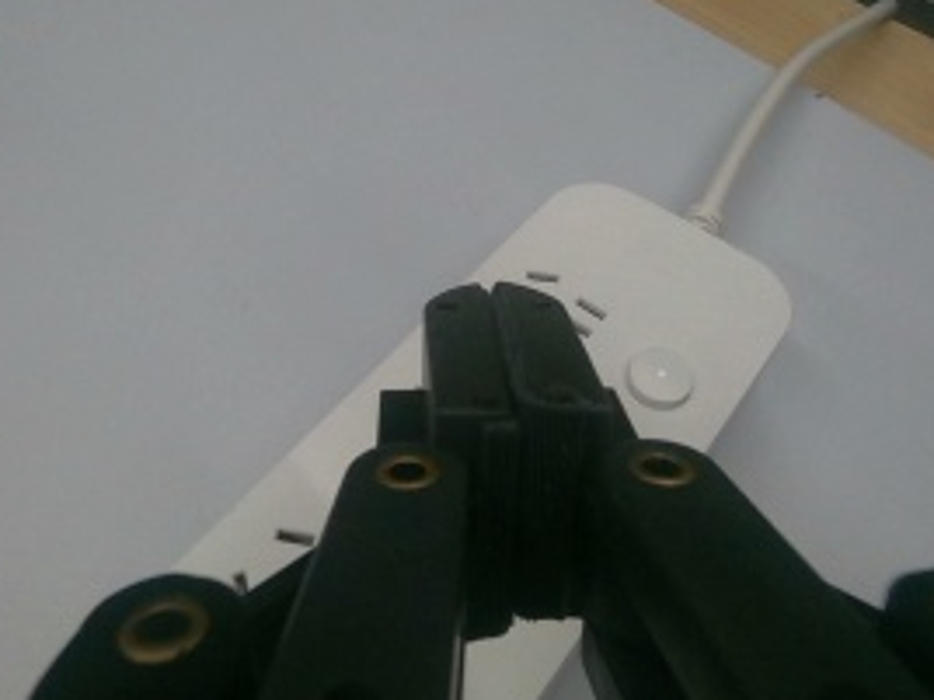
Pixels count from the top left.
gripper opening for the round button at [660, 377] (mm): 14
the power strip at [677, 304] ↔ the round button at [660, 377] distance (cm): 2
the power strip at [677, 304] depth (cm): 18
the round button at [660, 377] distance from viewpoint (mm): 167
